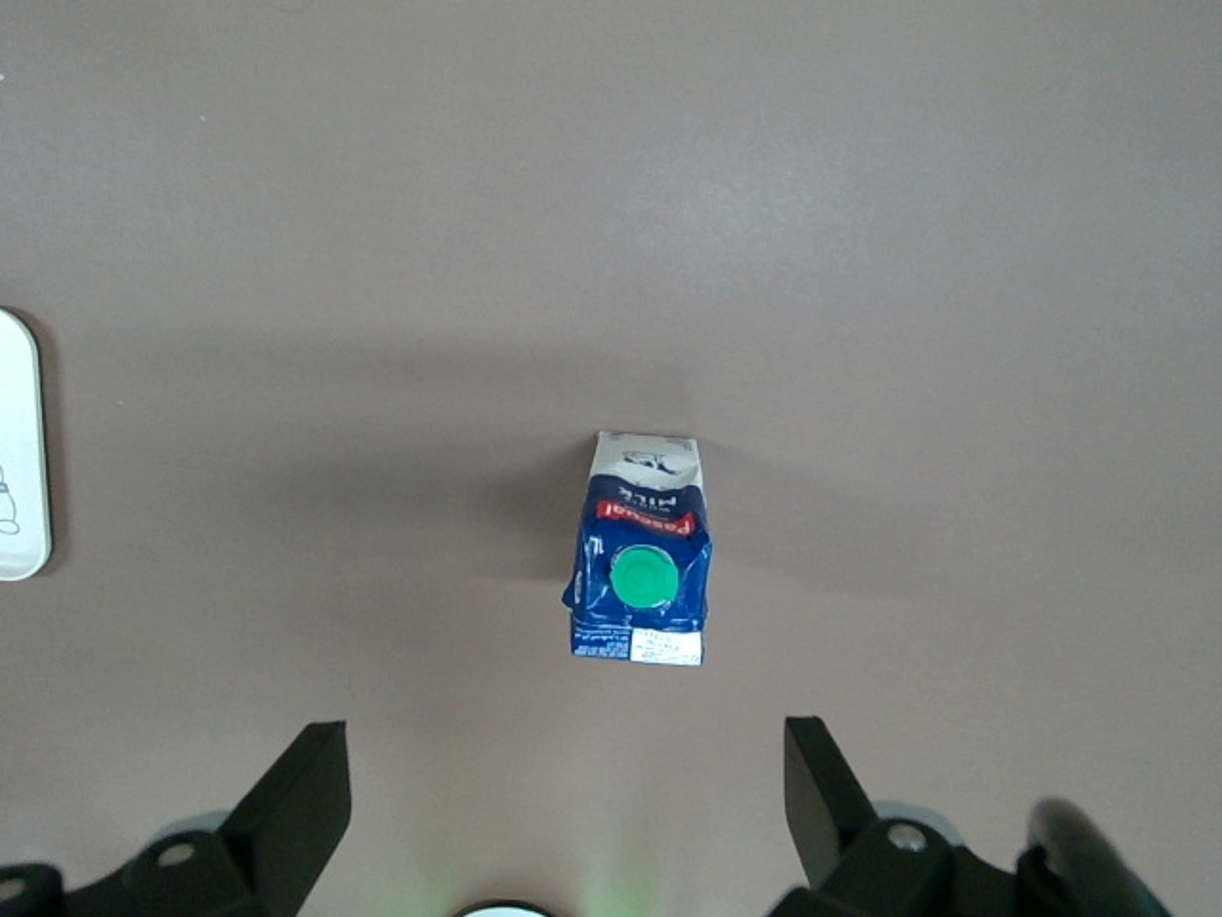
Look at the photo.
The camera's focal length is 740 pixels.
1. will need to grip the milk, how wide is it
7.0 centimetres
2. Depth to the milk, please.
38.0 centimetres
